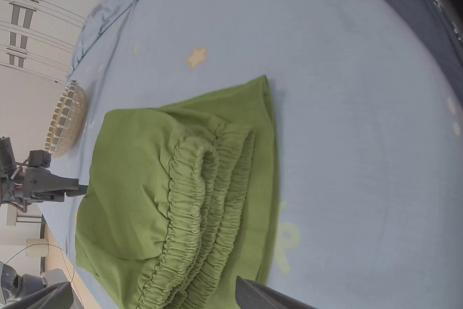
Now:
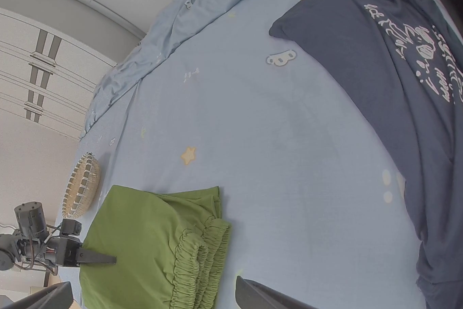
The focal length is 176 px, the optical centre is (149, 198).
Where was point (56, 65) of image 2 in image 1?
[40, 0]
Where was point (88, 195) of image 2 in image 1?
[71, 128]
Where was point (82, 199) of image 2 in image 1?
[63, 132]
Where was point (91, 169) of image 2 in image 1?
[75, 97]
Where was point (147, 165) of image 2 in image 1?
[141, 80]
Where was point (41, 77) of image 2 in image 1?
[23, 16]
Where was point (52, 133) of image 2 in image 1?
[39, 78]
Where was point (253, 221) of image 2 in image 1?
[297, 128]
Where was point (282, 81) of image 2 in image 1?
out of view
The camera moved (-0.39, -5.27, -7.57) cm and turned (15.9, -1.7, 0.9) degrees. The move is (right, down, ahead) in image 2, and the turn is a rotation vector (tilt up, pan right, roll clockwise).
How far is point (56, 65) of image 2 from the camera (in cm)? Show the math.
In image 1: (40, 0)
Lens distortion: too large to triangulate
Estimated depth ≈ 117.0 cm
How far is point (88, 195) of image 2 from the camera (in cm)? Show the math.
In image 1: (71, 128)
Lens distortion: too large to triangulate
Estimated depth ≈ 57.0 cm
